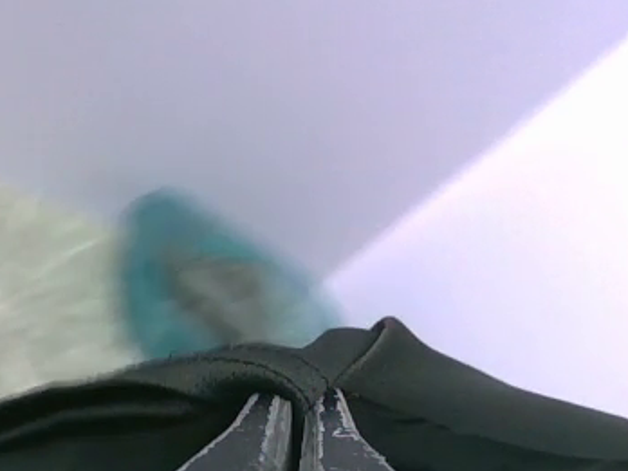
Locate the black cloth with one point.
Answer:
[410, 410]

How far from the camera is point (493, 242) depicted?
3.332 feet

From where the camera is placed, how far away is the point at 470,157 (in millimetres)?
1059

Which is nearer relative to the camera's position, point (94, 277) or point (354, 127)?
point (94, 277)

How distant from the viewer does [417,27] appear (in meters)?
0.84

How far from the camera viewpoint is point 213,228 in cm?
96.5

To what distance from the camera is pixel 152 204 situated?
2.841ft

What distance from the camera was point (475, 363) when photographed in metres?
0.97

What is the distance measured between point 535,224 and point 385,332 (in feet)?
2.73

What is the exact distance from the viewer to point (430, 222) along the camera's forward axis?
109.5 centimetres

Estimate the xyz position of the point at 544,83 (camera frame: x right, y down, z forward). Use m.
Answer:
(0.319, -0.209, 0.990)

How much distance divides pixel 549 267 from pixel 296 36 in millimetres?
453

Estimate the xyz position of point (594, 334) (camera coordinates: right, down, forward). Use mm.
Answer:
(359, 126, 883)

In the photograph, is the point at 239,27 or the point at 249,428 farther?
the point at 239,27

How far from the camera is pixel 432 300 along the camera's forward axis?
1.05m

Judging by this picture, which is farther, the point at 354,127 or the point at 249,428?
the point at 354,127

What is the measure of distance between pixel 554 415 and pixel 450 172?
80.3cm

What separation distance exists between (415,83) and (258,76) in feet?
0.69
